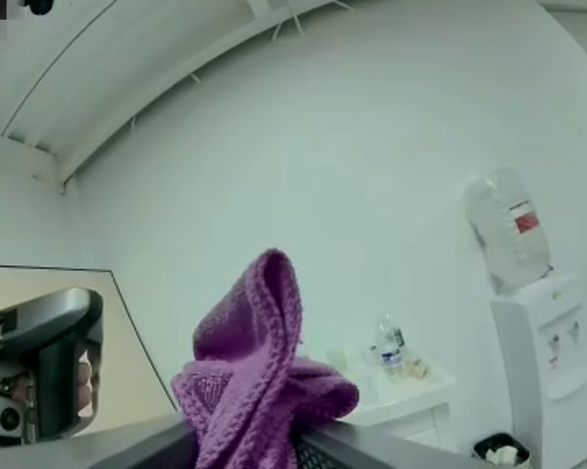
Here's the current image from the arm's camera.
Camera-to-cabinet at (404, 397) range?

56.5 cm

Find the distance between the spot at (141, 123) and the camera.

163.4 cm

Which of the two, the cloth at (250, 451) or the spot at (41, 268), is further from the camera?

The spot at (41, 268)

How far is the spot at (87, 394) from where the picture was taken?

13.9 cm

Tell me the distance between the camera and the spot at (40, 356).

12.1 cm

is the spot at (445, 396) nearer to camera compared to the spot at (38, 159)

Yep

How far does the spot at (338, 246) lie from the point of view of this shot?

119.1 cm

